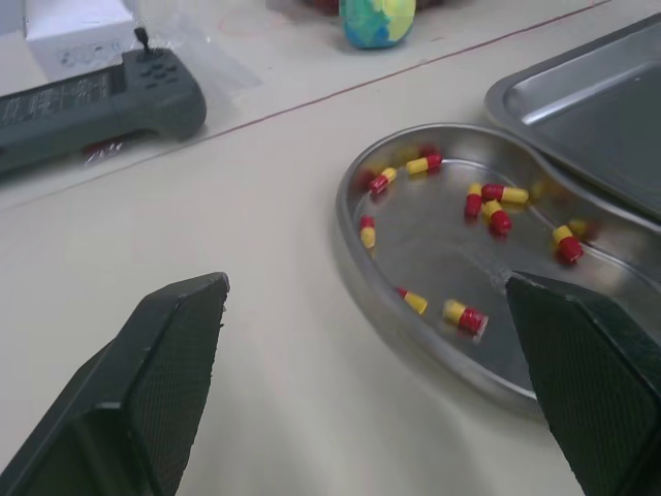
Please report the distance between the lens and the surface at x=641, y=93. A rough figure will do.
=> I'd say 28 cm.
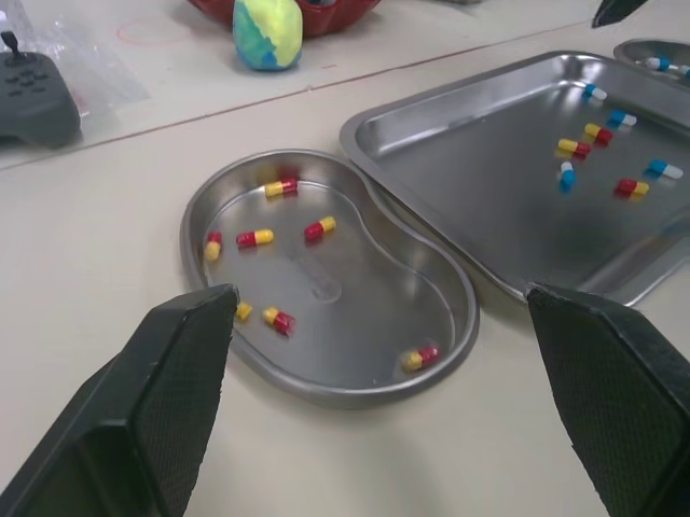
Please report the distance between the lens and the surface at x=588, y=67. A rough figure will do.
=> I'd say 40 cm.
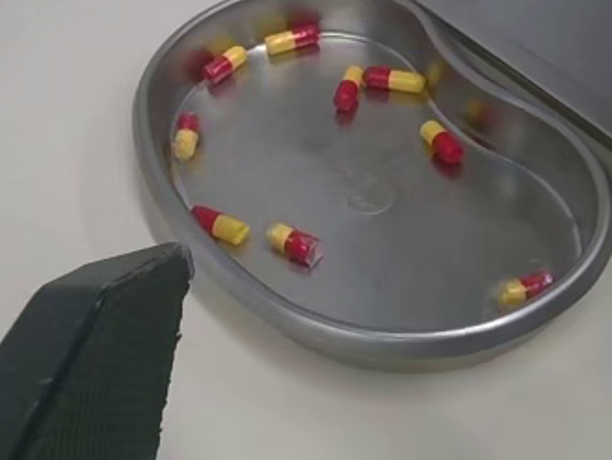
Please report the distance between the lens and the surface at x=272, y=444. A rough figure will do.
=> I'd say 18 cm.
